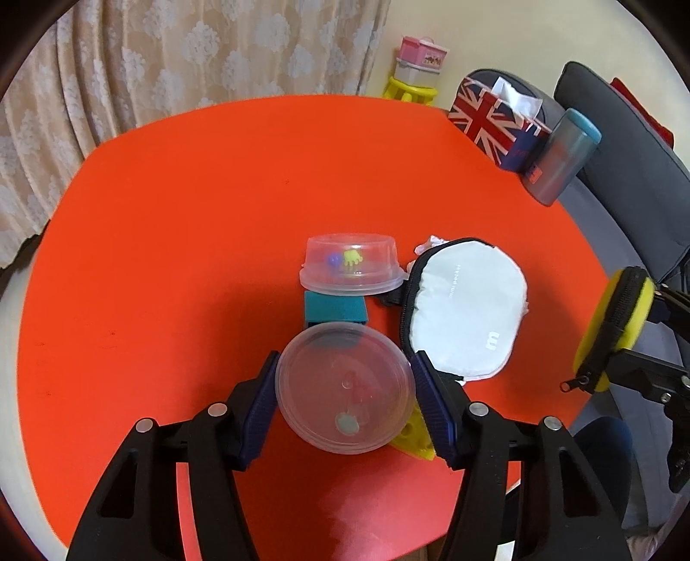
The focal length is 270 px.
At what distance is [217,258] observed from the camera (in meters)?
0.170

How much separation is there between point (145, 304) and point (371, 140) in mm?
293

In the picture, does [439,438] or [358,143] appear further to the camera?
[358,143]

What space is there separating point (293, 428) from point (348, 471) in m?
0.054

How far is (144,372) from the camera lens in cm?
12.2

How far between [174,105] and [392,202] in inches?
39.30

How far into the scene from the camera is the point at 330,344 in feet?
0.382

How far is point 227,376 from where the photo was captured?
5.28 inches

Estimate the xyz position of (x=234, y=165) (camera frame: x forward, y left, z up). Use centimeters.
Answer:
(22.2, 11.2, 12.4)

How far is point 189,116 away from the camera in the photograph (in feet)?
0.889

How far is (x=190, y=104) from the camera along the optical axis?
2.181 ft

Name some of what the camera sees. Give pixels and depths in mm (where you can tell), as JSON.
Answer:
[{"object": "round clear plastic container", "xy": [340, 380]}, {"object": "white pouch", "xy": [466, 319], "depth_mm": 140}, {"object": "yellow brick", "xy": [416, 439], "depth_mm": 118}, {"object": "teal block", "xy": [334, 309], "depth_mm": 133}, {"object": "flag-print tissue box", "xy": [487, 116], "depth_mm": 306}, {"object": "red table", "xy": [172, 258], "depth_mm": 163}]

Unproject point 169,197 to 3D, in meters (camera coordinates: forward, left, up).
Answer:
(0.191, 0.163, 0.087)

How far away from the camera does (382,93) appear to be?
1.203 metres

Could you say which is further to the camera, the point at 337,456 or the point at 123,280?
the point at 123,280

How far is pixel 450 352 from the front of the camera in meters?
0.139

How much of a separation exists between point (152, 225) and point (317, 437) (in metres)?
0.206
